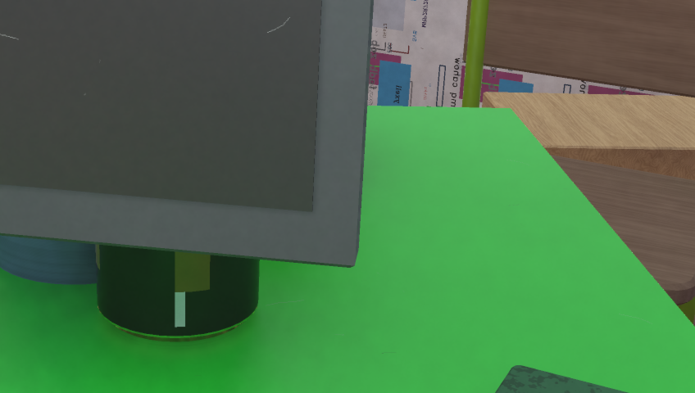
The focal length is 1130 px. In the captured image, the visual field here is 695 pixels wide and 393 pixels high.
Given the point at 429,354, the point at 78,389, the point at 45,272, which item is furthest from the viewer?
the point at 45,272

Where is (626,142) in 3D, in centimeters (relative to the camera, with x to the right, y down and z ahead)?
(56.3, -10.8, 228.8)

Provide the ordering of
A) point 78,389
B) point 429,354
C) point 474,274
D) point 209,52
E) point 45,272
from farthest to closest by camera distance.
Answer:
1. point 474,274
2. point 45,272
3. point 429,354
4. point 78,389
5. point 209,52

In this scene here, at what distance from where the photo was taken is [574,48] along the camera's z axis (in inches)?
67.72

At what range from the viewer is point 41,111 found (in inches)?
8.76

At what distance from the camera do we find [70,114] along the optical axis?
22.2cm

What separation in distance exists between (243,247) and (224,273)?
26.7cm

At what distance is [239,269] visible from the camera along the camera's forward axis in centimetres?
49.9

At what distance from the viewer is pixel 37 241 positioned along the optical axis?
1.772ft

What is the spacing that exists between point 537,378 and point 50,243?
9.57 inches

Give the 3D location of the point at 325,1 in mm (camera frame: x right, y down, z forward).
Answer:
(-4, -36, 209)

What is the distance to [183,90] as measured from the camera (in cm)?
21.8

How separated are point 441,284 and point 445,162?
0.189m

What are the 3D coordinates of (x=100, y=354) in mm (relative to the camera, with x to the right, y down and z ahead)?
(-106, 68, 485)

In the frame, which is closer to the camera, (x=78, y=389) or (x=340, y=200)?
(x=340, y=200)

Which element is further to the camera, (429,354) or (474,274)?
(474,274)

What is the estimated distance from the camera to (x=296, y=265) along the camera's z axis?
0.581 m

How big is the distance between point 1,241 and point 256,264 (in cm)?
13.4

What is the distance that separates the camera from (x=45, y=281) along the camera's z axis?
21.53 inches

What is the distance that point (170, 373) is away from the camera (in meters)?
0.473

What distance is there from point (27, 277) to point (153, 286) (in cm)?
9.6

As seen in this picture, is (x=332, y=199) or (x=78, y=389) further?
(x=78, y=389)

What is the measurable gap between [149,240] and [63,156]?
2.4 cm
